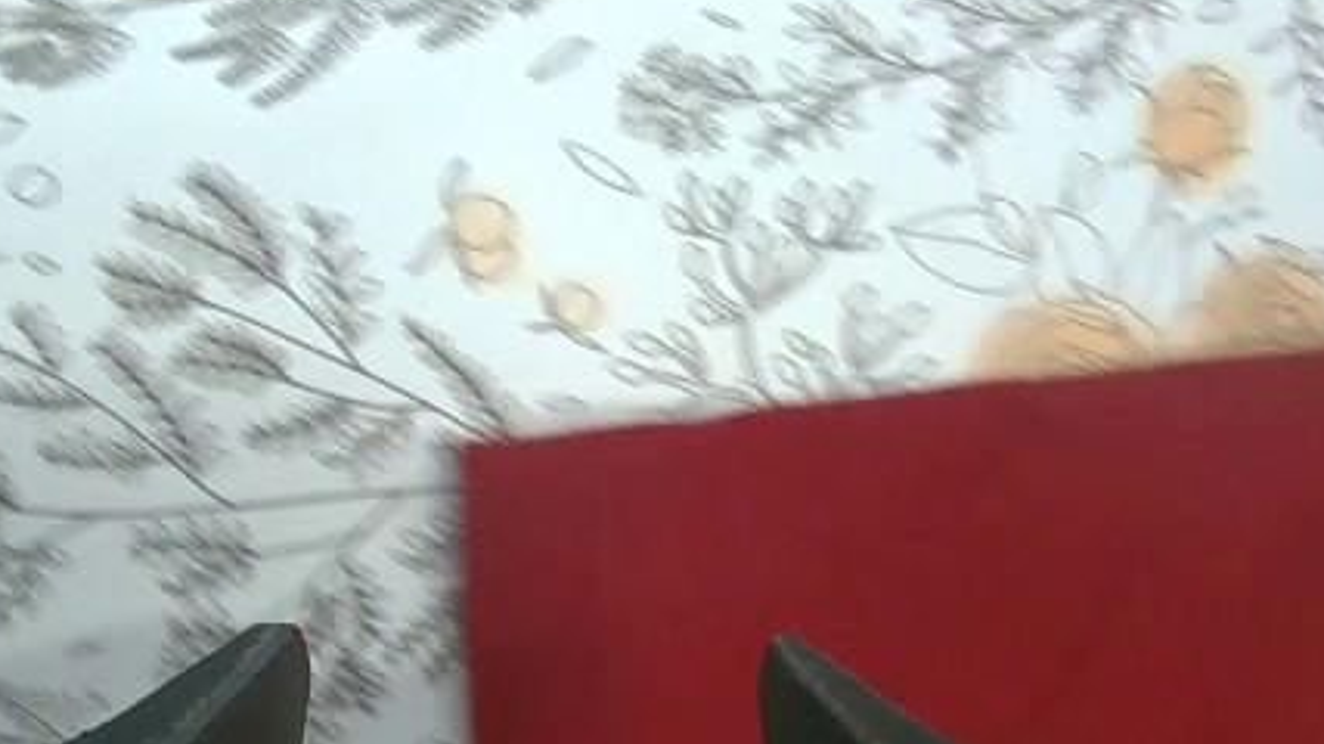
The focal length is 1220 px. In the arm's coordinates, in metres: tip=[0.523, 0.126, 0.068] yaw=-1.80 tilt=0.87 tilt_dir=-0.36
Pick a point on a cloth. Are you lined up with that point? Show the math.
Cloth: at (1229, 599)
Where the gripper would land if it went straight down: (479, 616)
Gap right in the picture ≈ 0.132 m
Gap up in the picture ≈ 0.001 m
Picture right, in the arm's axes = (cos(yaw), sin(yaw)) = (cos(-1.80), sin(-1.80)) = (-0.227, -0.974)
Picture up, in the arm's axes = (-sin(yaw), cos(yaw)) = (0.974, -0.227)
Move = gap right · picture right + gap up · picture up = 0.132 · (-0.227, -0.974) + 0.001 · (0.974, -0.227) = (-0.029, -0.129) m
Goal = tip + move = (0.523, 0.126) + (-0.029, -0.129) = (0.494, -0.003) m
Length of the move = √((-0.029)² + (-0.129)²) = 0.132 m
Lined up (within 0.02 m)? 0.132 ≥ 0.02, so no
